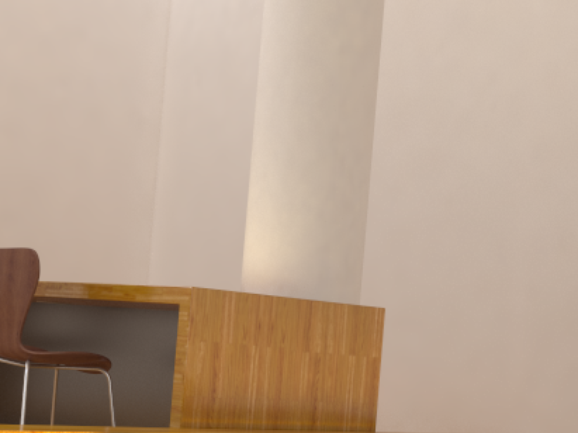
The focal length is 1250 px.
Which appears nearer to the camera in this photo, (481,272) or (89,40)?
(481,272)

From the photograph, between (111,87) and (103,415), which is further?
(111,87)

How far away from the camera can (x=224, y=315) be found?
3.41 meters

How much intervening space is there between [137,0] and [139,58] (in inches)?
13.7

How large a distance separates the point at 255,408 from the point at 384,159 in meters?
3.08

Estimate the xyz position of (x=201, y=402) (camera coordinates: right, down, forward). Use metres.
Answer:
(-0.24, 0.50, 3.35)

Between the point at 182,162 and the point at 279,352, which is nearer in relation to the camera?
the point at 279,352

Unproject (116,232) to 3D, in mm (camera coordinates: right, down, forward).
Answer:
(-1056, 98, 7574)

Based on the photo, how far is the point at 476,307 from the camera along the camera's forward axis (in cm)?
584

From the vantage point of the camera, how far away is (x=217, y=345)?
133 inches

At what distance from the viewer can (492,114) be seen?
592 centimetres

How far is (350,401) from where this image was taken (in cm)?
374

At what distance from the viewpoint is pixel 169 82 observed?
7.82 m

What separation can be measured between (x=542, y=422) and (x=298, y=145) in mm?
1956

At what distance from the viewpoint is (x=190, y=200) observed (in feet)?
24.7

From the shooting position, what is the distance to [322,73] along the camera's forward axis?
14.2ft

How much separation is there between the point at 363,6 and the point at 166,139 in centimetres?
351

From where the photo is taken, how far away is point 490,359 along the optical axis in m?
5.74

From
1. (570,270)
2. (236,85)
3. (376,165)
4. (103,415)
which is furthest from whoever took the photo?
(236,85)

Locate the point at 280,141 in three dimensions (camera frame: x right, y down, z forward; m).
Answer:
(-0.03, -0.26, 4.34)

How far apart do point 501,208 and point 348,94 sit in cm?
169

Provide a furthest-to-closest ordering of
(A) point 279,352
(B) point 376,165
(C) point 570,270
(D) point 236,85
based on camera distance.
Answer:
(D) point 236,85 → (B) point 376,165 → (C) point 570,270 → (A) point 279,352

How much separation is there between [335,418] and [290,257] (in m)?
0.76
